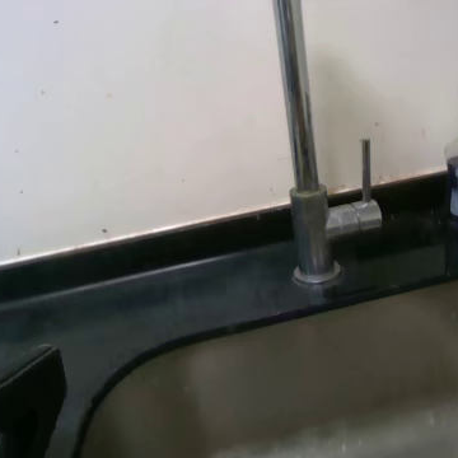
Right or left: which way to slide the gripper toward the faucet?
right
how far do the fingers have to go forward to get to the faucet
about 31 cm
